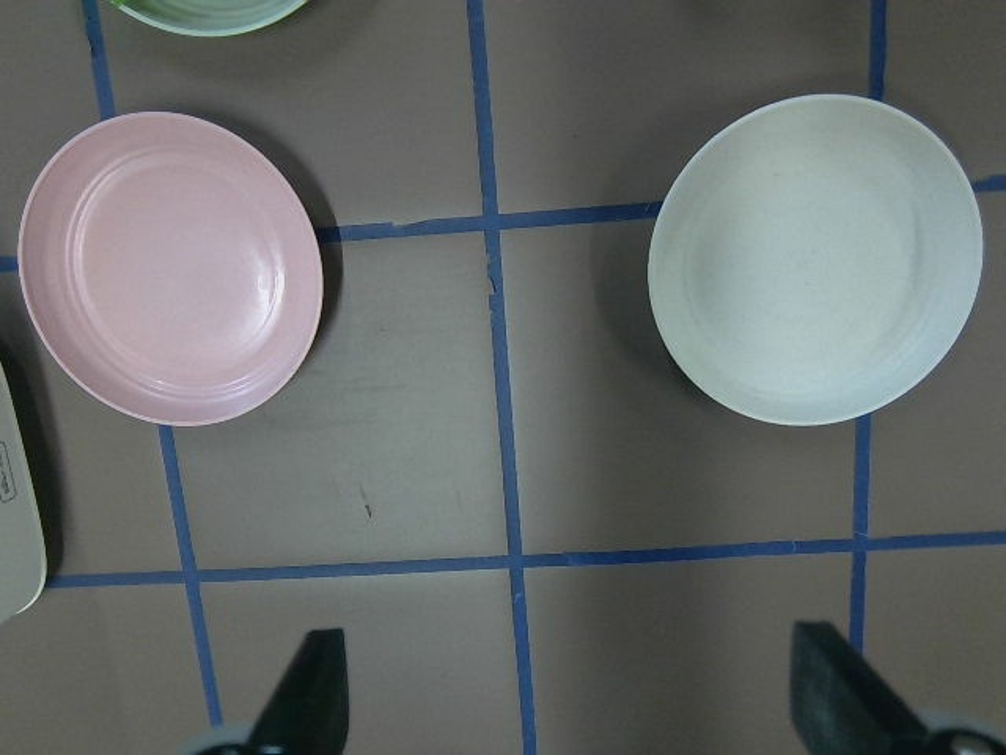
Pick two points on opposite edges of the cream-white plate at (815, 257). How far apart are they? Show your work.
Real size ≈ 19.8 cm
Edges: (815, 95), (815, 425)
Size in pixels = 425 - 95 = 330 px
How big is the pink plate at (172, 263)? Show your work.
Real size ≈ 19.9 cm
Edges: (170, 114), (170, 425)
Size in pixels = 425 - 114 = 311 px
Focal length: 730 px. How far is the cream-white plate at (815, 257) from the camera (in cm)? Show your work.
Depth = focal length * real size / size in pixels = 730 * 19.8 / 330 = 43.8 cm
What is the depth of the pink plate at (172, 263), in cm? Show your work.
Depth = focal length * real size / size in pixels = 730 * 19.9 / 311 = 46.7 cm
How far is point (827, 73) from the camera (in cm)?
44.0
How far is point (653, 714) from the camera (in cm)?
54.1
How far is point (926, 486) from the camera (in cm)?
49.3
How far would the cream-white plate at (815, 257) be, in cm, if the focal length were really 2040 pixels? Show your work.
Depth = focal length * real size / size in pixels = 2040 * 19.8 / 330 = 122.4 cm
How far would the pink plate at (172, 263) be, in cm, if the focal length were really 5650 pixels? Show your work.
Depth = focal length * real size / size in pixels = 5650 * 19.9 / 311 = 361.5 cm
